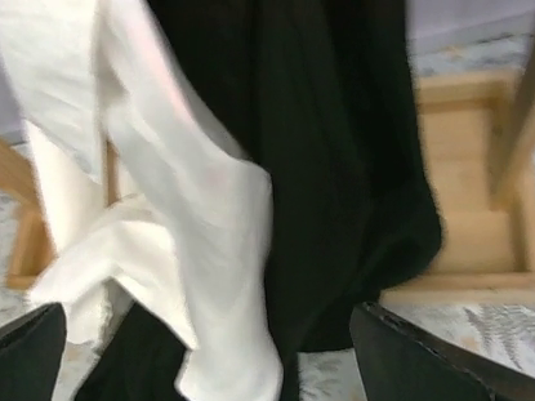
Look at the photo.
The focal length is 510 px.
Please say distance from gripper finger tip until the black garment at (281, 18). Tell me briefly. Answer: roughly 10.9 centimetres
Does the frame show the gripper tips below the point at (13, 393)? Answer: no
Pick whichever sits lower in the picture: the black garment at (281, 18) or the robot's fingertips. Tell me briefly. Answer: In the picture, the robot's fingertips appear lower than the black garment at (281, 18).
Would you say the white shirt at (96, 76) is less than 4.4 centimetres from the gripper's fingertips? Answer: no
